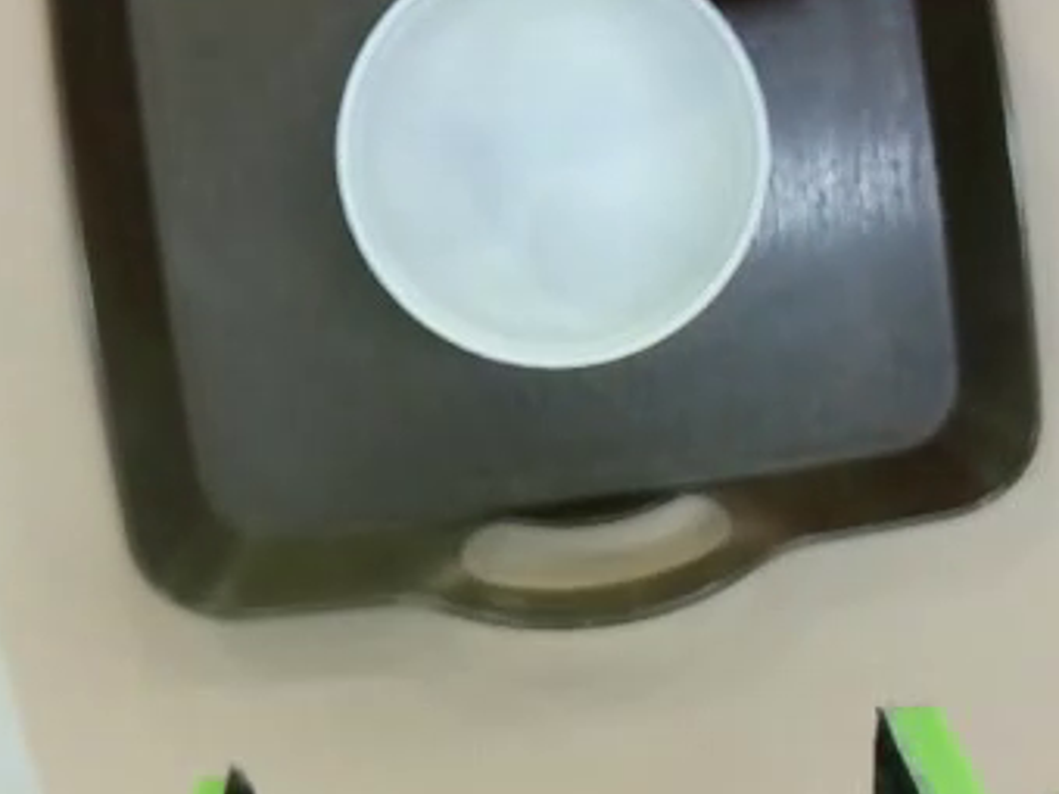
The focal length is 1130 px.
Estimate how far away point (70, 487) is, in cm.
35.0
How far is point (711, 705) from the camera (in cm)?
35.8
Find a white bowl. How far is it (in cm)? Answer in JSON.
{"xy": [555, 144], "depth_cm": 33.2}
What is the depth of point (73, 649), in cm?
35.4
